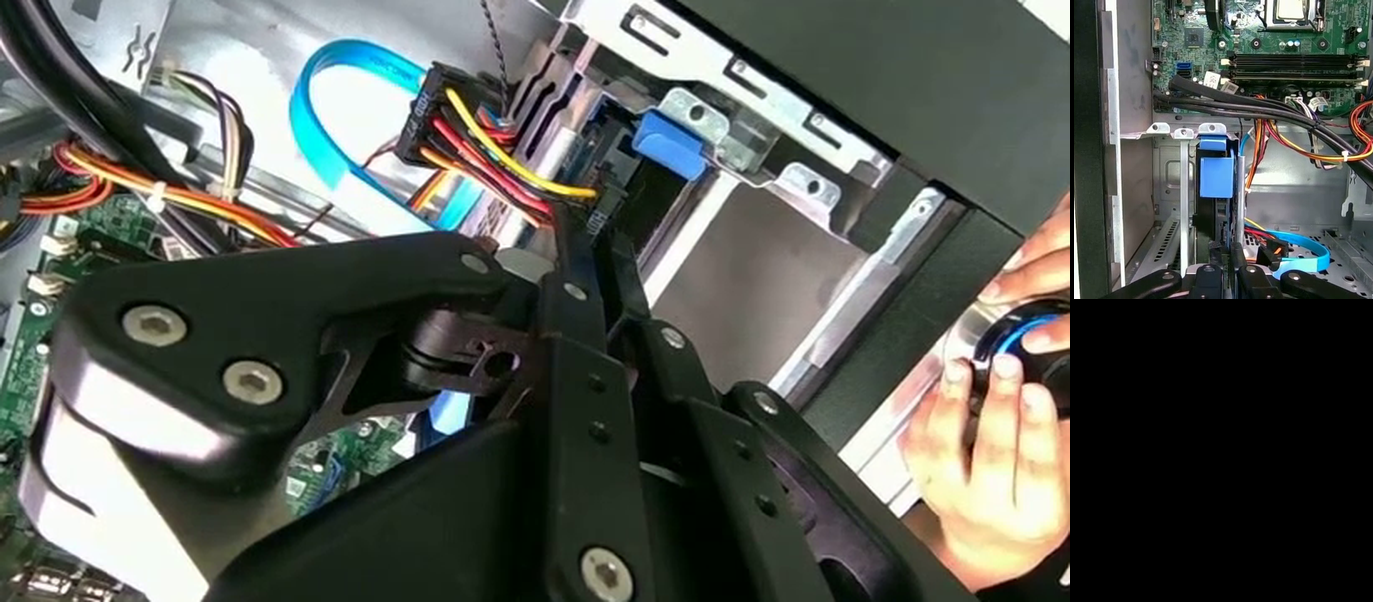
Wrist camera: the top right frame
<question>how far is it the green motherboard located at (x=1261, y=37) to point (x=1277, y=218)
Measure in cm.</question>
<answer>~22.2 cm</answer>
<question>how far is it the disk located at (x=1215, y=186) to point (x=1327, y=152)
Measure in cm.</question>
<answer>~19.4 cm</answer>
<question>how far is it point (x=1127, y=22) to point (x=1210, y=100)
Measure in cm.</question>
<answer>~10.1 cm</answer>
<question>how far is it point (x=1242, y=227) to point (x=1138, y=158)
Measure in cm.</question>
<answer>~13.9 cm</answer>
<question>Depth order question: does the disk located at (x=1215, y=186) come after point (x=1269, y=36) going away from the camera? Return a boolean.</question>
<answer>false</answer>
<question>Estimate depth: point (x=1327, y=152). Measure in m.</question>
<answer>~0.301 m</answer>
